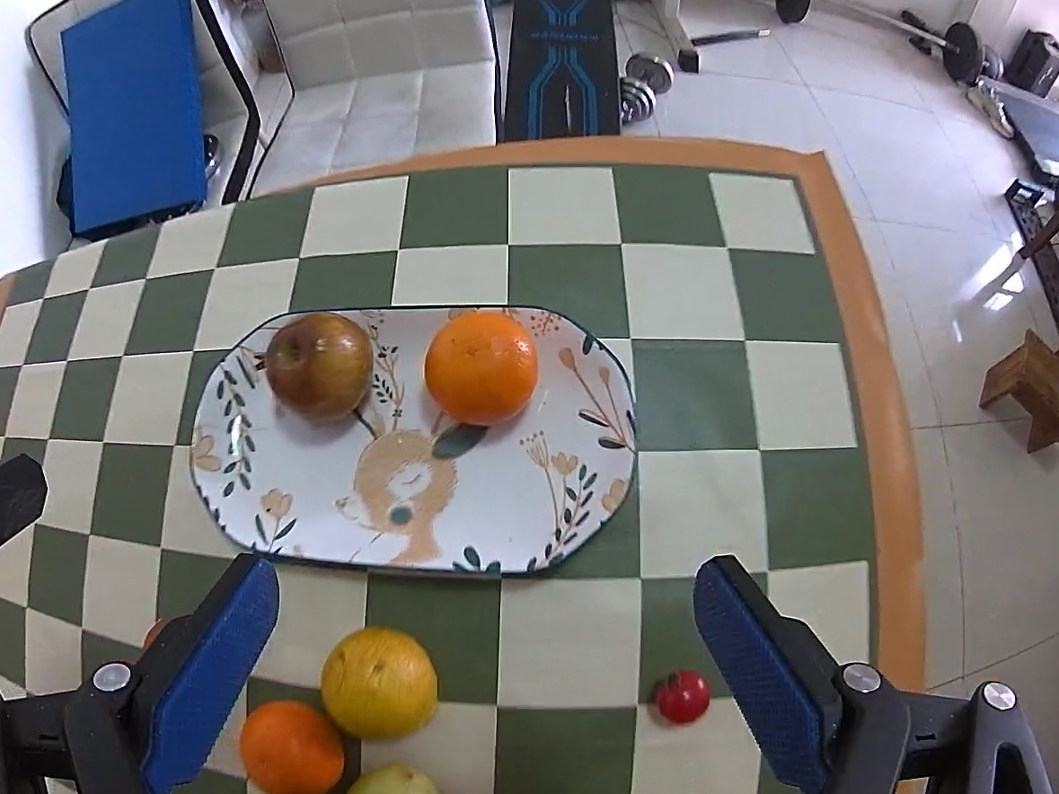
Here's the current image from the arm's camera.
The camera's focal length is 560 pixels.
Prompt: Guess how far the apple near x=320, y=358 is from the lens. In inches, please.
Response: 12 in.

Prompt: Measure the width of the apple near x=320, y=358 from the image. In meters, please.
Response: Something like 0.06 m.

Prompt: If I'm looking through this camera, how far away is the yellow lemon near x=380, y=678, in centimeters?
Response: 24 cm from the camera.

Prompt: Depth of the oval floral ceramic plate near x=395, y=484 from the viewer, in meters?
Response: That's 0.32 m.

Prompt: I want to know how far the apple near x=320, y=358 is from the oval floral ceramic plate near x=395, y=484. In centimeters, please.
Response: Around 9 cm.

